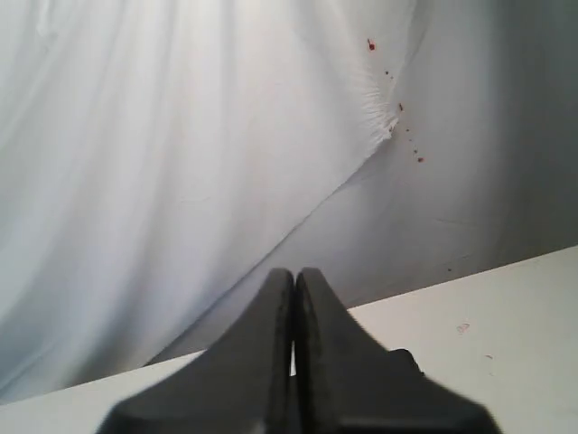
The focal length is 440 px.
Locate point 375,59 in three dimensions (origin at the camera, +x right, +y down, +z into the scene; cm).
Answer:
(16.5, -26.5, 84.6)

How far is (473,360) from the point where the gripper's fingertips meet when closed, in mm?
460

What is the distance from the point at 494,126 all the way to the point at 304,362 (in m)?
0.87

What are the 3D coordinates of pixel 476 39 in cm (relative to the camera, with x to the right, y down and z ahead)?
(34.3, -29.1, 81.9)

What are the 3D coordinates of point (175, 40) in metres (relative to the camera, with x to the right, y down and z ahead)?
(-0.215, -0.304, 0.859)

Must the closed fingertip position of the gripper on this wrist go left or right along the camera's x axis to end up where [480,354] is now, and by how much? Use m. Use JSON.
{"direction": "right", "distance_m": 0.215}

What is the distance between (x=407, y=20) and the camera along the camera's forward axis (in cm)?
82.7

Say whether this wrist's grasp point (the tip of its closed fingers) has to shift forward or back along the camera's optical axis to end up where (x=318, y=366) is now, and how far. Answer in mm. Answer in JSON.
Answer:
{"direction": "back", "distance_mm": 50}

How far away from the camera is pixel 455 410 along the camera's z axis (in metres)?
0.06

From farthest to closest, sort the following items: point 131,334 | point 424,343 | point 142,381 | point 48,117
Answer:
point 131,334 → point 48,117 → point 142,381 → point 424,343

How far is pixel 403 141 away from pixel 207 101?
394mm

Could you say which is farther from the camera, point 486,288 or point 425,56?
point 425,56

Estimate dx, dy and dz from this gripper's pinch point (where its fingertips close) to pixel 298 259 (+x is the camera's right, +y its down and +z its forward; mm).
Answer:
(21, 97, 850)

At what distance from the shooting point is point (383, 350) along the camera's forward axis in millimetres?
77

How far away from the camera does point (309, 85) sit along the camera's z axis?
0.86 meters

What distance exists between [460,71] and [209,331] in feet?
2.52

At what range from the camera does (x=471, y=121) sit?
85.4 cm

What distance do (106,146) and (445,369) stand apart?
750mm

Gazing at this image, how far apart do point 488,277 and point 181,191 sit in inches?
23.62

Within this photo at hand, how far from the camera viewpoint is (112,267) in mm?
986

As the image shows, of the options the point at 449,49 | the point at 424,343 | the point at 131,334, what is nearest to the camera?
the point at 424,343

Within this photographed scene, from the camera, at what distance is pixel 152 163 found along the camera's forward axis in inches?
36.35

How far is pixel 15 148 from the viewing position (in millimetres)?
934

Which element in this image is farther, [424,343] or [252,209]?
[252,209]

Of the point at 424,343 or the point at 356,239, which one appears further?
the point at 356,239

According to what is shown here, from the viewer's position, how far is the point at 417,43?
2.739 ft

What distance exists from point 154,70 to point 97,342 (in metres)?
0.63
